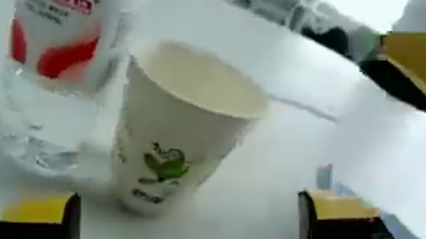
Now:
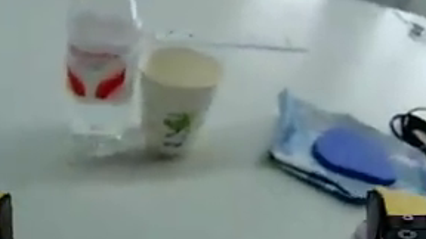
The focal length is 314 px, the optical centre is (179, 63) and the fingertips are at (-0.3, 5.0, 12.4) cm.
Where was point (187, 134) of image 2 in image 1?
[174, 189]
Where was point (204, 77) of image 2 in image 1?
[229, 101]
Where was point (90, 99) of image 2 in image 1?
[33, 74]
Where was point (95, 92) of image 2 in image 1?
[40, 61]
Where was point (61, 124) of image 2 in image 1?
out of view
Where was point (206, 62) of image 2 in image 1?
[236, 81]
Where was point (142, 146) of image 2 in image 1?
[104, 183]
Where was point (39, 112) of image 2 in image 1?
out of view
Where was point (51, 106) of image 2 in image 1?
out of view
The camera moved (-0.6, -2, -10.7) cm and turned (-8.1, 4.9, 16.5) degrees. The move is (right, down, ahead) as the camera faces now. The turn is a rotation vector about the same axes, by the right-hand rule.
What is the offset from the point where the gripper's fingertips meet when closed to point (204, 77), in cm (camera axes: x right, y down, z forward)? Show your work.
Match in image 1: (229, 101)
Lens distortion: small
Corrected for the turn = (229, 101) rotated by (8.1, -4.9, -16.5) degrees = (204, 45)
Parallax in y = 45 − 77 = -32 px
Pixels from centre = 45 − 63 = -18 px
Depth = (focal length × move down − pixels from centre × move ahead) / parallax = (314 × (-2) − (-18) × (-10.7)) / (-32) = (-628 − 192.6) / (-32) = -820.6 / (-32) = 25.6 cm
Right of the camera = (x − centre x) × depth / focal length = (204 − 179) × 25.6 / 314 = 2.0 cm
Down from the camera = (y − centre y) × depth / focal length = (77 − 63) × 25.6 / 314 = 1.1 cm
Offset = (right, down, depth) − fingertips = (2.0, 1.1, 25.6) − (-0.3, 5.0, 12.4) = (2.3, -3.9, 13.2) cm
Between the fingers? no
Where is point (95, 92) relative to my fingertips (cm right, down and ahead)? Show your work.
Match in image 1: (40, 61)
Lens distortion: noticeable, but triangulation still works here
Corrected for the turn = (40, 61) rotated by (8.1, -4.9, -16.5) degrees = (6, 61)
Parallax in x = 6 − 95 = -89 px
Pixels from centre = 6 − 179 = -173 px
Depth = (focal length × move right − pixels from centre × move ahead) / parallax = (314 × (-0.6) − (-173) × (-10.7)) / (-89) = (-188.4 − 1851.1) / (-89) = -2039.5 / (-89) = 22.9 cm
Right of the camera ≈ -6.3 cm
Down from the camera ≈ 2.2 cm
Offset = (right, down, depth) − fingertips = (-6.3, 2.2, 22.9) − (-0.3, 5.0, 12.4) = (-6.0, -2.8, 10.5) cm
Between the fingers? no
